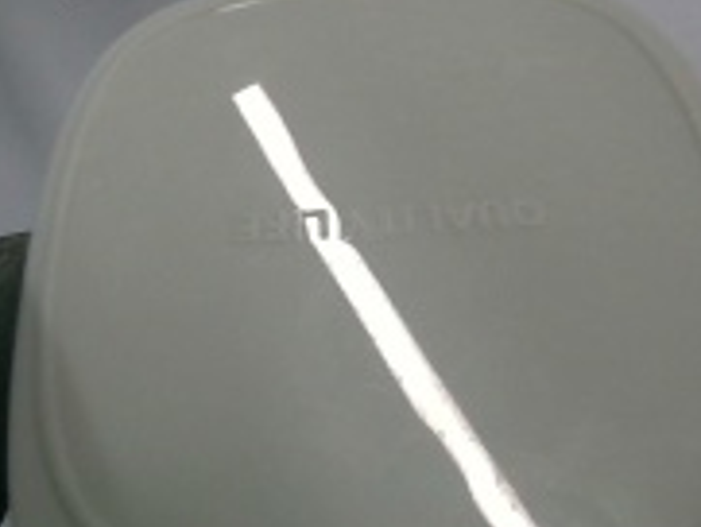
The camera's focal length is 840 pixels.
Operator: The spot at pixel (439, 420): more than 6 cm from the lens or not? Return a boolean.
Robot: true
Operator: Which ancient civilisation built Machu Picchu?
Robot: The Inca
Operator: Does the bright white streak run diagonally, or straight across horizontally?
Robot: Diagonally
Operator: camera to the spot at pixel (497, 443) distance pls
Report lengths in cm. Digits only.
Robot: 7.3
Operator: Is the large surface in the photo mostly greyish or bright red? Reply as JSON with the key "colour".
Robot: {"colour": "greyish"}
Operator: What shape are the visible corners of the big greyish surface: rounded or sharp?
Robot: Rounded
